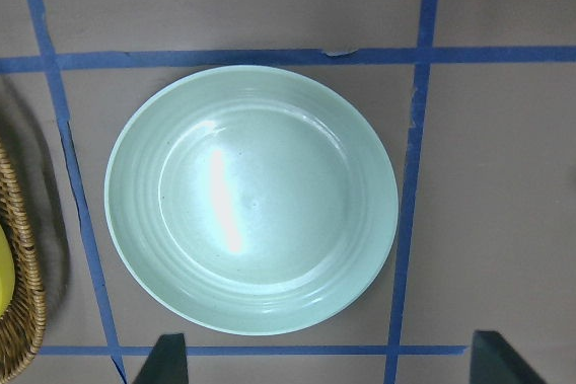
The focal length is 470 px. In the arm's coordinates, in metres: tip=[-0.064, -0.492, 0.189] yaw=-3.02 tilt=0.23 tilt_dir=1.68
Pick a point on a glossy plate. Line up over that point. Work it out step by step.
Glossy plate: pixel (253, 203)
Going straight down, the gripper lands at: (315, 173)
Error right in the picture ≈ -0.044 m
Error up in the picture ≈ -0.021 m
Picture right, in the arm's axes = (cos(yaw), sin(yaw)) = (cos(-3.02), sin(-3.02)) = (-0.993, -0.121)
Picture up, in the arm's axes = (-sin(yaw), cos(yaw)) = (0.121, -0.993)
Move = error right * picture right + error up * picture up = -0.044 * (-0.993, -0.121) + (-0.021) * (0.121, -0.993) = (0.041, 0.026) m
Goal = tip + move = (-0.064, -0.492) + (0.041, 0.026) = (-0.023, -0.466) m
Distance to move = sqrt(0.041^2 + 0.026^2) = 0.049 m
Already lined up (within 0.02 m)? 0.049 >= 0.02, so no
